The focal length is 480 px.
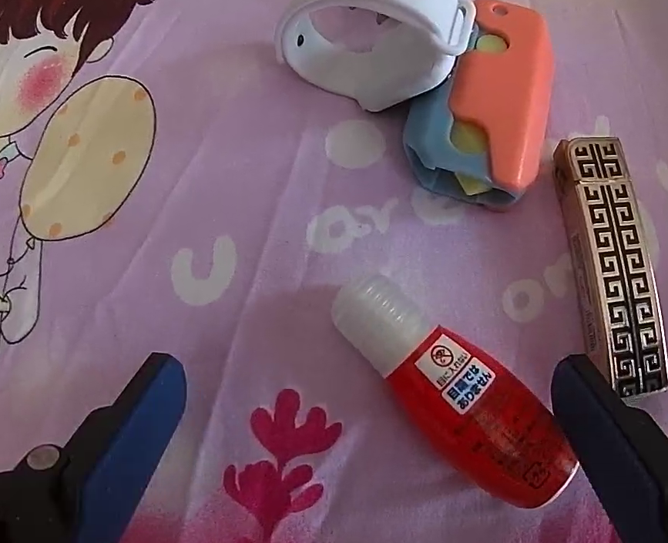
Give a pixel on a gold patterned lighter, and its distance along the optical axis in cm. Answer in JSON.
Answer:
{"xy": [611, 262], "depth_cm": 11.7}

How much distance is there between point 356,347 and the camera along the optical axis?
0.124 meters

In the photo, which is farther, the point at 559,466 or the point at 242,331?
the point at 242,331

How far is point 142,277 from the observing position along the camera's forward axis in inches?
5.47

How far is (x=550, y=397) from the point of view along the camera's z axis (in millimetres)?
121

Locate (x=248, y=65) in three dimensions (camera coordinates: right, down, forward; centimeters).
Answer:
(-3.2, -7.3, 15.6)

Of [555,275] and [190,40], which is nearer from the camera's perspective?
[555,275]

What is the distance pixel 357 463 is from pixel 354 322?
0.038 meters

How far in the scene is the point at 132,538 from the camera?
11.5 cm

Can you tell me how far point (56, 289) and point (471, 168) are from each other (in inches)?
5.37

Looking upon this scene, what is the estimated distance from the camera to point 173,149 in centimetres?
15.0

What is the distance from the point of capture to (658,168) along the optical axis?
0.134 meters

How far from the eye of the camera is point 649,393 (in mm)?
108

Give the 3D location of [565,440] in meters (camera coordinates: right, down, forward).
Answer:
(0.057, 0.044, 0.104)

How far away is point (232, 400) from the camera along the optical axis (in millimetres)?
126

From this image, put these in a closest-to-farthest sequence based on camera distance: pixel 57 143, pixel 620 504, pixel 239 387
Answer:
pixel 620 504 → pixel 239 387 → pixel 57 143

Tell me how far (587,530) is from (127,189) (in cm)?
17.9

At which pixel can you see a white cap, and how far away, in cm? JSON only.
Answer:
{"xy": [380, 320], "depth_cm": 11.9}

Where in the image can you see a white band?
(376, 38)

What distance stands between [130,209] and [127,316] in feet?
0.118
